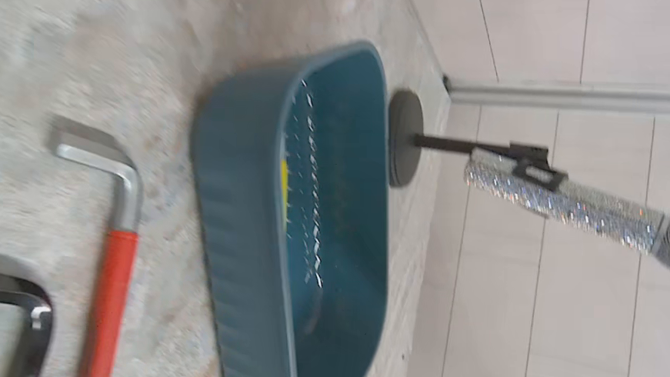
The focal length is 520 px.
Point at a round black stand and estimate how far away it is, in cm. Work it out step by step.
Pixel: (405, 111)
Opposite edges: (406, 89), (406, 185)
Size in the image = 185 − 89 = 96 px
Actual size ≈ 10.7 cm
Depth = focal length × actual size ÷ size in the image = 520 × 10.7 ÷ 96 = 58.0 cm
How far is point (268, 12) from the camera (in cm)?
34.2
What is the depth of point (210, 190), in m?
0.287
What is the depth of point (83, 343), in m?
0.236
